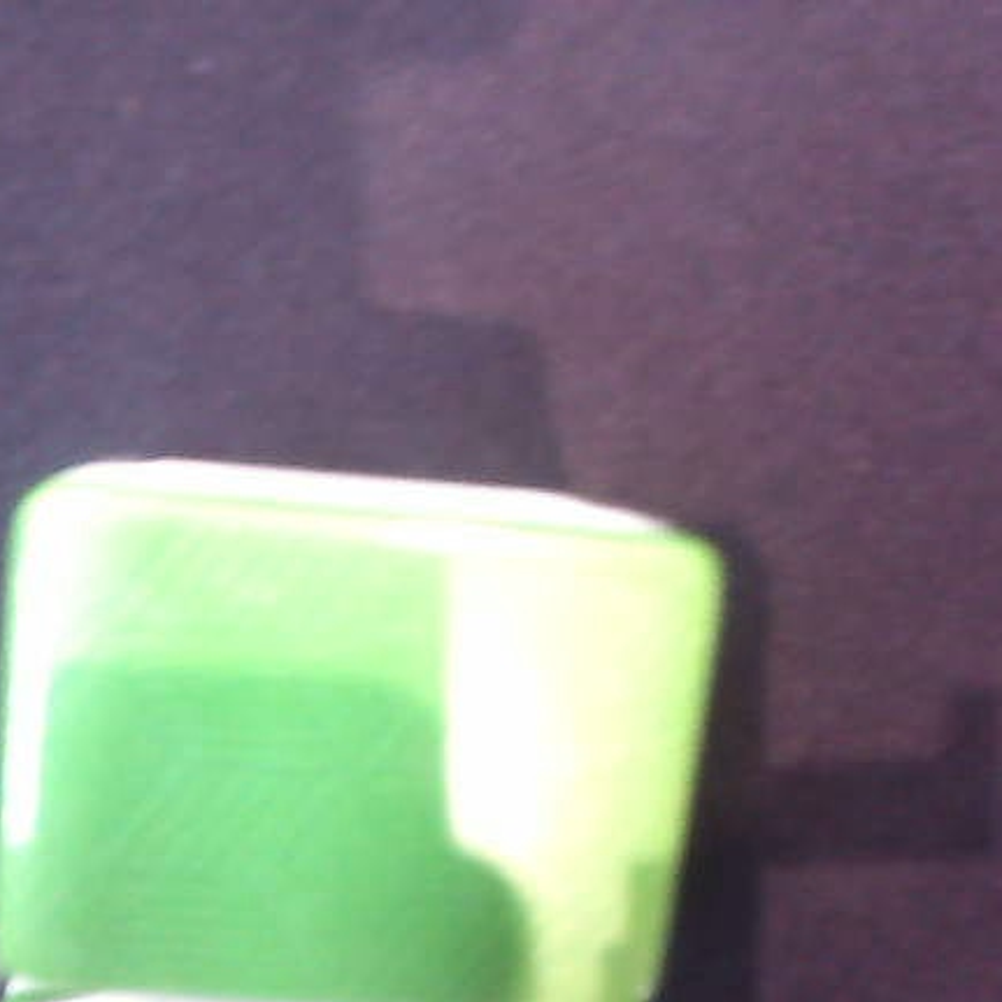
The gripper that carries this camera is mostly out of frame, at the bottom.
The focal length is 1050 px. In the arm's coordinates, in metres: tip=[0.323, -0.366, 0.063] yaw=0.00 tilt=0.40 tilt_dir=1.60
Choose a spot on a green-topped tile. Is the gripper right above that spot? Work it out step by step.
Green-topped tile: pixel (352, 745)
Where the gripper would land: (267, 983)
Error right in the image ≈ 0.008 m
Error up in the image ≈ 0.030 m
Image right, in the arm's axes = (cos(yaw), sin(yaw)) = (cos(0.00), sin(0.00)) = (1.000, 0.000)
Image up, in the arm's axes = (-sin(yaw), cos(yaw)) = (0.000, 1.000)
Move = error right × image right + error up × image up = 0.008 × (1.000, 0.000) + 0.030 × (0.000, 1.000) = (0.008, 0.030) m
New position = tip + move = (0.323, -0.366) + (0.008, 0.030) = (0.331, -0.336) m
Length of the move = √(0.008² + 0.030²) = 0.031 m
Lined up (within 0.02 m)? 0.031 ≥ 0.02, so no
